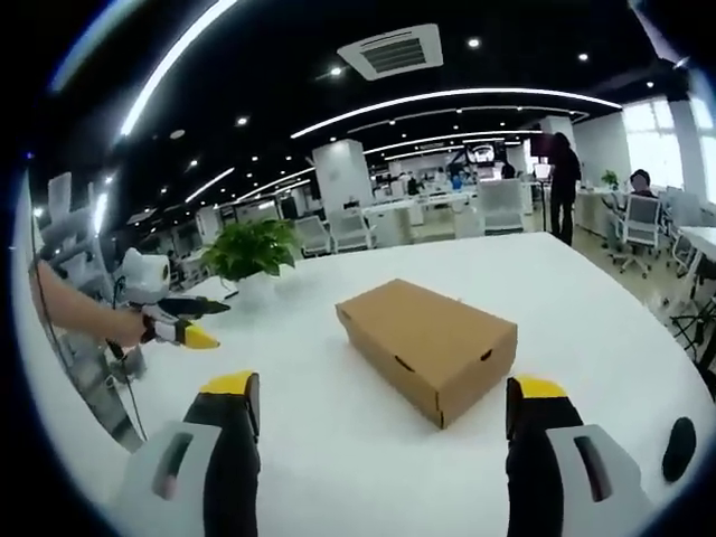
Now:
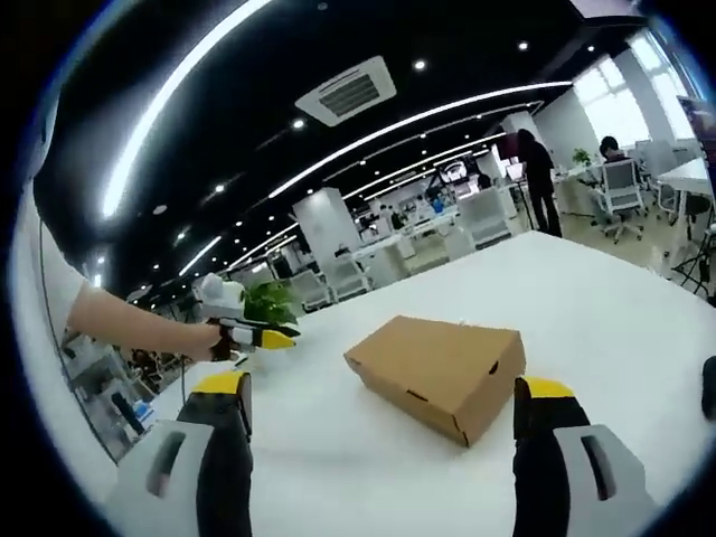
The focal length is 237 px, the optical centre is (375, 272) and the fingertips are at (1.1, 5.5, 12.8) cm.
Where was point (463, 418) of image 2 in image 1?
[444, 397]
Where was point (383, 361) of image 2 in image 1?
[374, 321]
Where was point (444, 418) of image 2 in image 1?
[425, 393]
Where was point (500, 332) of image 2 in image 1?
[499, 321]
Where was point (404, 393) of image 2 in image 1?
[391, 358]
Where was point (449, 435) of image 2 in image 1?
[424, 411]
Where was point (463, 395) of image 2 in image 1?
[450, 374]
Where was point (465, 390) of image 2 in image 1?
[453, 369]
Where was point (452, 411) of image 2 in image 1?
[437, 387]
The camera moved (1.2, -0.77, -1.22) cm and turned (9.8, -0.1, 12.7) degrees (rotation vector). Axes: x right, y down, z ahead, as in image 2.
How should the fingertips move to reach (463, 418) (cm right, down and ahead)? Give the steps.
Same point in image 1: (444, 397)
Lens distortion: too large to triangulate
Depth ≈ 21.5 cm
Right of the camera ≈ 9.9 cm
Down from the camera ≈ 16.5 cm
From the fingertips = (right, down, depth) - fingertips = (9.9, 16.5, 21.5) - (1.1, 5.5, 12.8) = (8.8, 11.0, 8.7) cm
Between the fingers? no
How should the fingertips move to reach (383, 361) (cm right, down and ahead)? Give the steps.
Same point in image 1: (374, 321)
Lens distortion: small
Without the rotation = (374, 321) rotated by (-9.8, 0.1, -12.7) degrees = (390, 364)
Shift in x = 390 - 383 = 7 px, too small to triangulate
Depth ≈ 36.9 cm
Right of the camera ≈ 1.3 cm
Down from the camera ≈ 14.7 cm
From the fingertips = (right, down, depth) - fingertips = (1.3, 14.7, 36.9) - (1.1, 5.5, 12.8) = (0.2, 9.2, 24.1) cm
Between the fingers? no
